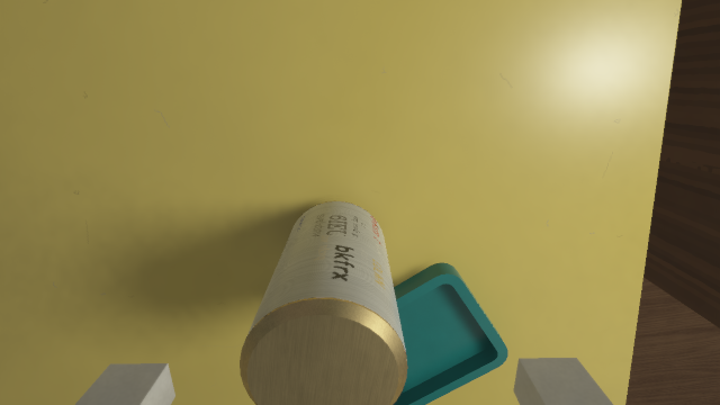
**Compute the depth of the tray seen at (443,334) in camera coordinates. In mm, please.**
275 mm.

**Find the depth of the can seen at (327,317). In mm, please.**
128 mm.

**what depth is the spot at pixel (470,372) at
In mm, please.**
270 mm.

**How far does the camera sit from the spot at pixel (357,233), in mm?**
194 mm.

